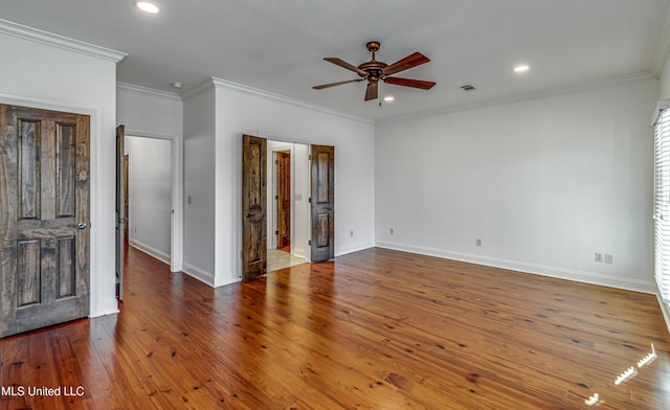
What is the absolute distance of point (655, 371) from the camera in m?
2.41

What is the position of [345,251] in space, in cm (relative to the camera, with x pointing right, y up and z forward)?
(22, -94, 649)

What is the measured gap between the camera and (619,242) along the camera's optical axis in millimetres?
4344

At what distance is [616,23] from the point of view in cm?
284

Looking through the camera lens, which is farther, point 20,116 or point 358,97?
point 358,97

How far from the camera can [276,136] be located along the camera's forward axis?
510 centimetres

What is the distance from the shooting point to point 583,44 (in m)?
3.28

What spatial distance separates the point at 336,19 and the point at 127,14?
1.76 meters

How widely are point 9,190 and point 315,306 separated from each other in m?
3.09

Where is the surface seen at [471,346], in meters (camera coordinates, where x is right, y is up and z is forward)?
(1.18, -1.22, 2.77)

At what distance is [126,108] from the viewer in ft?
15.0

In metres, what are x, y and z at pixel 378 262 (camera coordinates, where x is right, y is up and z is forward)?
(0.79, -1.03, 5.81)

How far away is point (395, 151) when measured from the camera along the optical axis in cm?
677

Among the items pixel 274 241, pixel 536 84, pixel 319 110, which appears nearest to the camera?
pixel 536 84

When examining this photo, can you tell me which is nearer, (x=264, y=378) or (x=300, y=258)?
(x=264, y=378)

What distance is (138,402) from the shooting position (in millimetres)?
2039

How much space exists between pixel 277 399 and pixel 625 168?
5.09 meters

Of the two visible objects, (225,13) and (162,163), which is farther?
(162,163)

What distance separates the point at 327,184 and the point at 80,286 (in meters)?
3.78

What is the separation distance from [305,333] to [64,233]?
8.41 ft

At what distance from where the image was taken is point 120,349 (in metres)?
2.69

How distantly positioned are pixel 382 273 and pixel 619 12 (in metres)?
3.95

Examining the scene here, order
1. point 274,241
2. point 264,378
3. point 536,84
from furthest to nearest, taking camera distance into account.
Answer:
point 274,241
point 536,84
point 264,378
